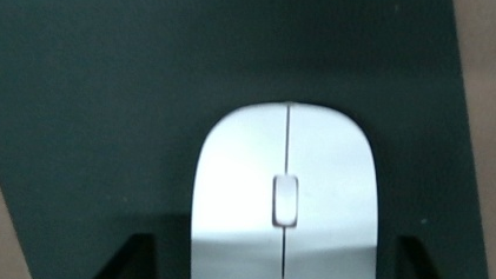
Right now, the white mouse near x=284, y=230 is 37mm from the gripper tips.
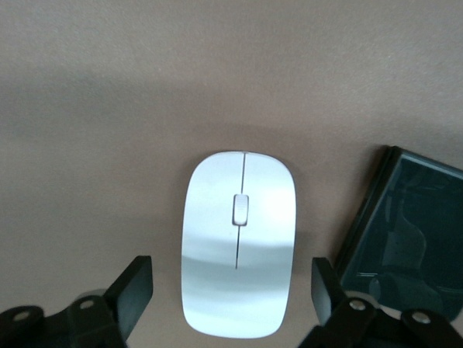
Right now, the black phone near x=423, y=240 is 103mm from the gripper tips.
